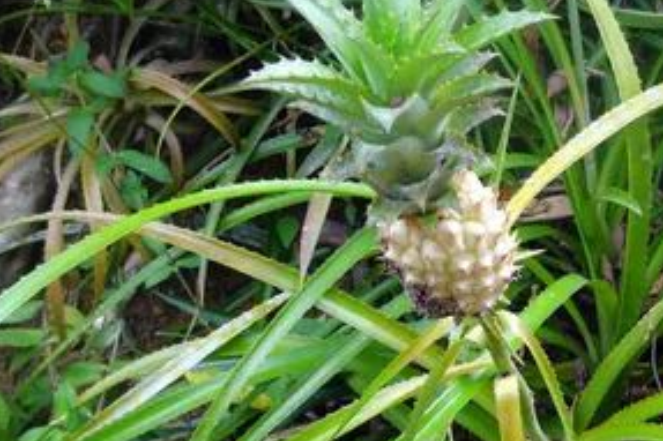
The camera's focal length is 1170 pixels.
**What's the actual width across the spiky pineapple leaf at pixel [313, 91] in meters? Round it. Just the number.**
0.03

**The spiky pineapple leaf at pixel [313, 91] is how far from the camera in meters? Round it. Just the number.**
0.64

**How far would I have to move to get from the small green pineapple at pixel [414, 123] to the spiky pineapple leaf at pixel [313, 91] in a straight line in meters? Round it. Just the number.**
0.06

